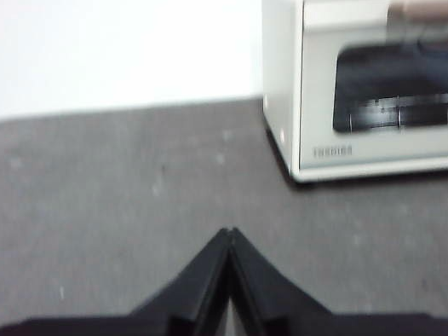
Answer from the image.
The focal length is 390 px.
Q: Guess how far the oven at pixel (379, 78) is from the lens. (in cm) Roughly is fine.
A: 37 cm
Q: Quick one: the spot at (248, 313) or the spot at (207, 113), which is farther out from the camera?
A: The spot at (207, 113)
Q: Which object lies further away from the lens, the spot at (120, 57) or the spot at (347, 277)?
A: The spot at (120, 57)
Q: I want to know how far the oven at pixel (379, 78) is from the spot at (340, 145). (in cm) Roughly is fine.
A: 7 cm
